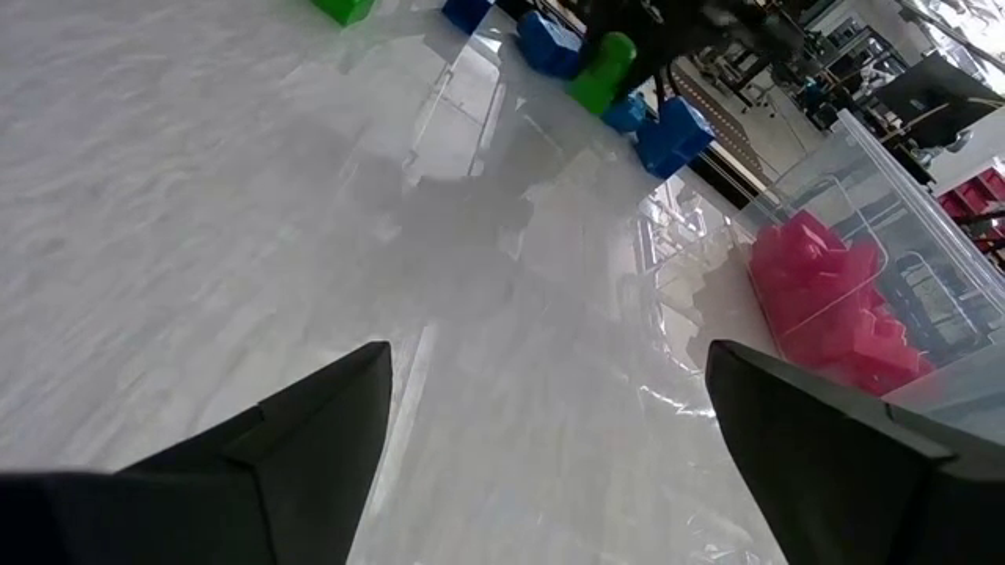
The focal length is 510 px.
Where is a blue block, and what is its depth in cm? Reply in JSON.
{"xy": [676, 138], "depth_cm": 47.8}
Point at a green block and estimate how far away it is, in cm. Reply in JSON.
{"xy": [594, 85], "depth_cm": 48.0}
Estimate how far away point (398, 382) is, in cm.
20.6
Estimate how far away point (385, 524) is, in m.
0.172
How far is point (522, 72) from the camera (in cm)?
47.1
